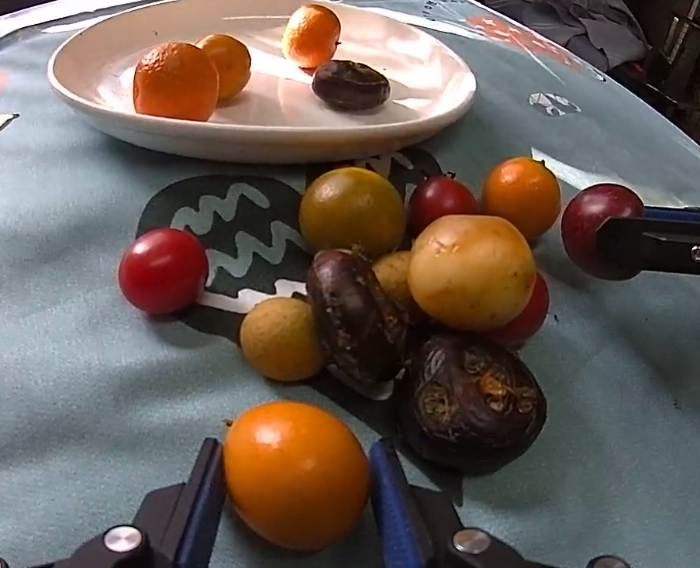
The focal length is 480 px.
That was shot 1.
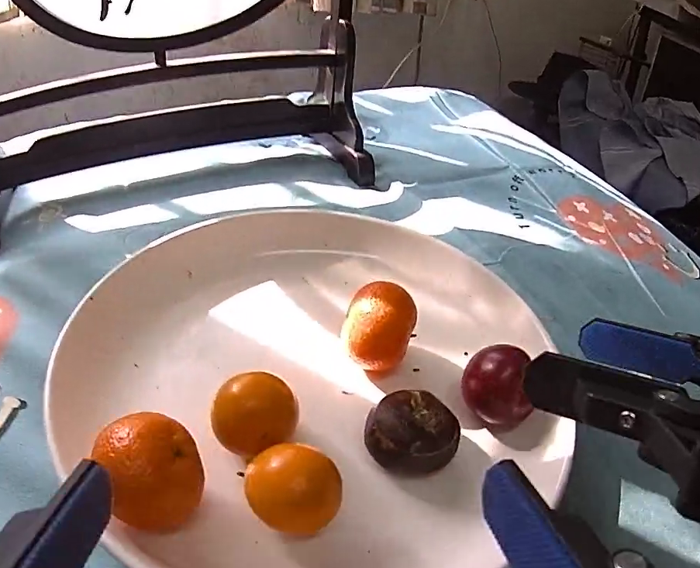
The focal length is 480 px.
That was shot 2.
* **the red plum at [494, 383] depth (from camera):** 19.3 centimetres.
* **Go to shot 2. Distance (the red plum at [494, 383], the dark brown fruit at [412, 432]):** 4.0 centimetres.
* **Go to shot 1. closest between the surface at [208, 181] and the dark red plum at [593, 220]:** The dark red plum at [593, 220].
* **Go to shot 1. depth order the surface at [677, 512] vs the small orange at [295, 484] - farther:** The surface at [677, 512].
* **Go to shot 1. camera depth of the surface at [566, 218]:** 17.4 centimetres.
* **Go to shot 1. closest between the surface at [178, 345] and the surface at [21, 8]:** The surface at [178, 345].
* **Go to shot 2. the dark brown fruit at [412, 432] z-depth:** 19.4 centimetres.
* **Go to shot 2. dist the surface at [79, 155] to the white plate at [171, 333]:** 22.8 centimetres.
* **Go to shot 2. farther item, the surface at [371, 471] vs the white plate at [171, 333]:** The white plate at [171, 333].
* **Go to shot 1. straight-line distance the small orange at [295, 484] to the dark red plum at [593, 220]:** 14.0 centimetres.
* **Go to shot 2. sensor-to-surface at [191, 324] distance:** 25.9 centimetres.
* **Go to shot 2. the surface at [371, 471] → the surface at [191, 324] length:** 13.2 centimetres.
